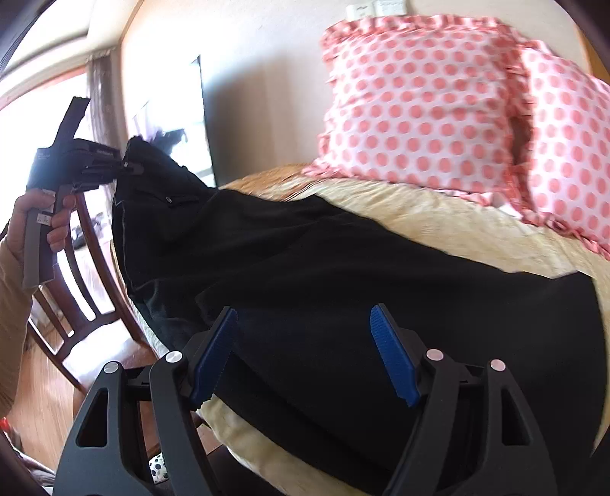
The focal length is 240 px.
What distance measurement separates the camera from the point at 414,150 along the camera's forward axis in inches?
15.31

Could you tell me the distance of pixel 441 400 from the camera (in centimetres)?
4.9

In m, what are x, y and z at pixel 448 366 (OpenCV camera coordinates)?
(0.050, 0.041, 0.063)

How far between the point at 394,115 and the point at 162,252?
46.7 centimetres

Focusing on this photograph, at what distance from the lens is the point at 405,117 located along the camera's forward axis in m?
0.381

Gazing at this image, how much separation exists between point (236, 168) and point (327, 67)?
607 millimetres

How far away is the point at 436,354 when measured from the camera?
7.0 centimetres

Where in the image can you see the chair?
(88, 290)

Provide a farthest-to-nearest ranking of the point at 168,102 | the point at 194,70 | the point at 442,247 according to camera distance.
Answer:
the point at 168,102 → the point at 194,70 → the point at 442,247

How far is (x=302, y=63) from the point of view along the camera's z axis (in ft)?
1.862

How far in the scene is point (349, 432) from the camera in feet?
0.299

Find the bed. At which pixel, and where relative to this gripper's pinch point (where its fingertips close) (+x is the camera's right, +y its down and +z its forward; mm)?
(439,214), offset (197, -87, 175)

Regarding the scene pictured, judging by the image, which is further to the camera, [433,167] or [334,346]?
[433,167]

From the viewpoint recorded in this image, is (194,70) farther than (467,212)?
Yes

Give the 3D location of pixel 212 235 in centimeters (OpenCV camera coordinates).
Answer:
(-11.4, -1.6, 27.9)

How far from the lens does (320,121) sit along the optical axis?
639 millimetres

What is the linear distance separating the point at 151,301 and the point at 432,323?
0.234 m

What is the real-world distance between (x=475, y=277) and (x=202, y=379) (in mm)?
210

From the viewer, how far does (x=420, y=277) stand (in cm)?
18.2
